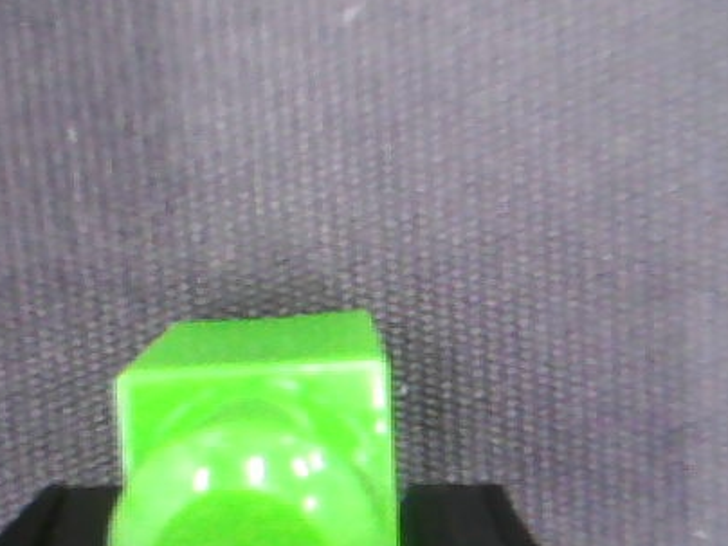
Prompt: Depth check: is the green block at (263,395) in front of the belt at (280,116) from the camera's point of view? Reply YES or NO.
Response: YES

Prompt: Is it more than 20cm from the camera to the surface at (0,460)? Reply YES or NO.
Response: NO

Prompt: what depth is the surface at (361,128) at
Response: about 13.3cm

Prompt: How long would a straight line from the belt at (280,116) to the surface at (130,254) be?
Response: about 3.1cm

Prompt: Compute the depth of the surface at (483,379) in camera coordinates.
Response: about 13.7cm

